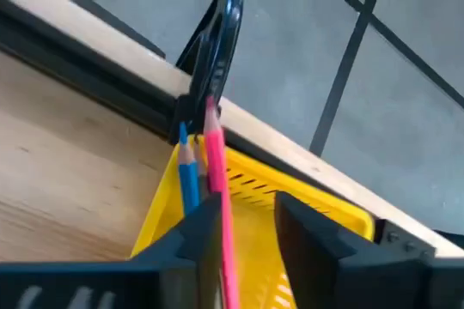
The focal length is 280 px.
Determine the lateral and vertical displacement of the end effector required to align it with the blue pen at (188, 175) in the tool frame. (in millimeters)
left by 26 millimetres, up by 6 millimetres
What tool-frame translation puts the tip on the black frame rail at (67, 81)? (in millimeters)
left by 96 millimetres, up by 40 millimetres, forward by 58 millimetres
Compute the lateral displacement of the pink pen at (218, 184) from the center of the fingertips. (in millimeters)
left by 13 millimetres
